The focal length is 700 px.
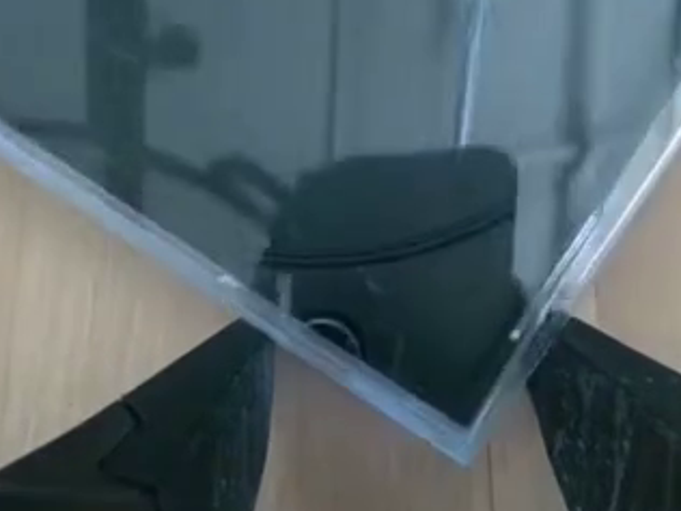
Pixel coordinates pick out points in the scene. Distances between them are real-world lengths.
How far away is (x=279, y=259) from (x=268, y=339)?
14 millimetres

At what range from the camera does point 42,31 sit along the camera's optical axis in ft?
0.381

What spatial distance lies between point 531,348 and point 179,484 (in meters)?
0.057

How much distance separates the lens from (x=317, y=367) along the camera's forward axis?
10.1 cm

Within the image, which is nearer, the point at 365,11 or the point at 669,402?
the point at 669,402

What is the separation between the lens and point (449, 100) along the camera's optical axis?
0.357ft

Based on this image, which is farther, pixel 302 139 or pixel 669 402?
pixel 302 139

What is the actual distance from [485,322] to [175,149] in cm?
5.5

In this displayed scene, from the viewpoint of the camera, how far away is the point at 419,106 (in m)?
0.109

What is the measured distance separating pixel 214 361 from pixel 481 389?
0.126 feet

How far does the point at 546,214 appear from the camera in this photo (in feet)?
0.342

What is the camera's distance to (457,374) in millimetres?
100

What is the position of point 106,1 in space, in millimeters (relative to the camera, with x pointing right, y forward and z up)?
(-39, 116, 43)

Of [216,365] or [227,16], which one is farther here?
[227,16]

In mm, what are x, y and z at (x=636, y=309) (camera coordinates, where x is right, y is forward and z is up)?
(43, 101, -8)

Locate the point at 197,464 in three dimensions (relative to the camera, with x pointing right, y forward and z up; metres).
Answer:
(-0.013, 0.066, -0.020)

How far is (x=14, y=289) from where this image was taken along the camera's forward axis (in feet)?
0.351

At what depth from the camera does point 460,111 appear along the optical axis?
108 millimetres

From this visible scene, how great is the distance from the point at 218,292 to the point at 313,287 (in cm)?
1.4

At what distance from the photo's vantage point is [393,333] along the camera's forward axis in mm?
102

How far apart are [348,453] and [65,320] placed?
0.047m
